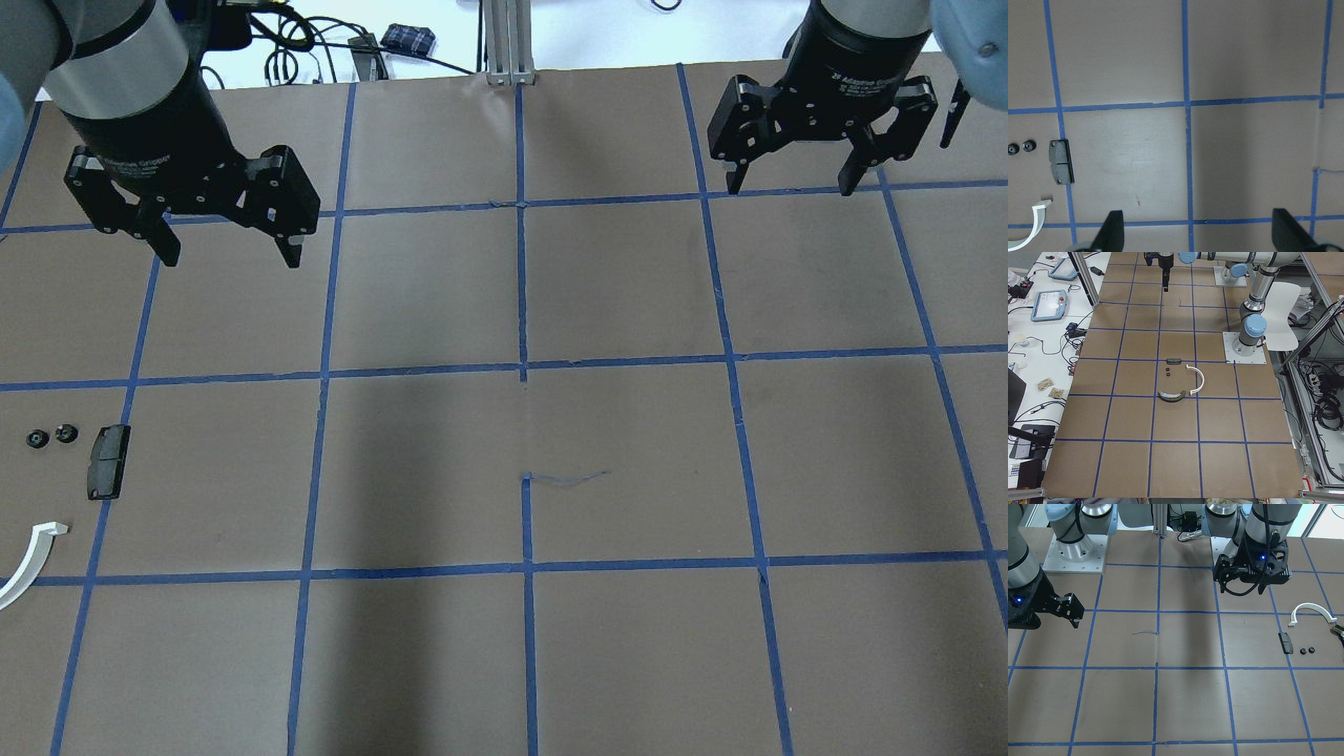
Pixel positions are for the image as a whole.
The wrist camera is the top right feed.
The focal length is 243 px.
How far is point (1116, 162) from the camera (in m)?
0.471
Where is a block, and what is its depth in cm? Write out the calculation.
Position in the image: (1062, 162)
Edges: (1057, 140), (1064, 184)
Span in the image = sqrt((1064 - 1057)^2 + (184 - 140)^2) = 45 px
Actual span ≈ 8.8 cm
Depth = focal length * actual span / span in the image = 243 * 8.8 / 45 = 47.5 cm
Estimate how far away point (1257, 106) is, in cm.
44.4
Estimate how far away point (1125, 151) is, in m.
0.467
